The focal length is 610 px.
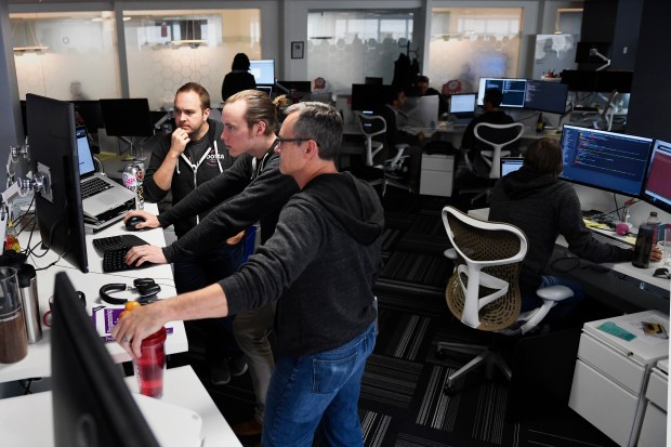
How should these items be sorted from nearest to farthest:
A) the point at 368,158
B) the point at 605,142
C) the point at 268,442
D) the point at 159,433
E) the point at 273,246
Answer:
the point at 159,433
the point at 273,246
the point at 268,442
the point at 605,142
the point at 368,158

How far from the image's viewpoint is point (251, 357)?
257 cm

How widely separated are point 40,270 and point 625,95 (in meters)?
6.74

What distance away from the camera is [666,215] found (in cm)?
333

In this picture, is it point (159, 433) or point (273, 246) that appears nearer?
point (159, 433)

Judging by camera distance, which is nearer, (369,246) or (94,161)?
(369,246)

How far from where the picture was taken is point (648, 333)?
2668 mm

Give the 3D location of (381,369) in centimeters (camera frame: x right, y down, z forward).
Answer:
(25, 79, 329)

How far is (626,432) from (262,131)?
77.7 inches

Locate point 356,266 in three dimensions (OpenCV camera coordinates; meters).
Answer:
(0.06, 0.12, 1.70)

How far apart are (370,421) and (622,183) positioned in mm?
1961

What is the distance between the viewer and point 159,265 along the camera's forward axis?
2330mm

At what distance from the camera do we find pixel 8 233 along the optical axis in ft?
7.95

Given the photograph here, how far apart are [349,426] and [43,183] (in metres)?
1.30

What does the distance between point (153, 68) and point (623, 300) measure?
7549 mm

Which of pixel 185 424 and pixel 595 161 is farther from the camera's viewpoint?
pixel 595 161

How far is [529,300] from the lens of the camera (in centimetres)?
302

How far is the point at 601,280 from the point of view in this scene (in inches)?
142

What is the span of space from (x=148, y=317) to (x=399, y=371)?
2146 millimetres

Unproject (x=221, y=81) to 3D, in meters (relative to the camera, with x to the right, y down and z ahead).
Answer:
(-1.71, -2.13, 9.09)

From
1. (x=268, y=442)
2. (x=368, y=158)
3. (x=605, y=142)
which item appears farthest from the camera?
(x=368, y=158)

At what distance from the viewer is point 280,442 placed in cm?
178

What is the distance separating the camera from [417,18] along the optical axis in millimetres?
9086
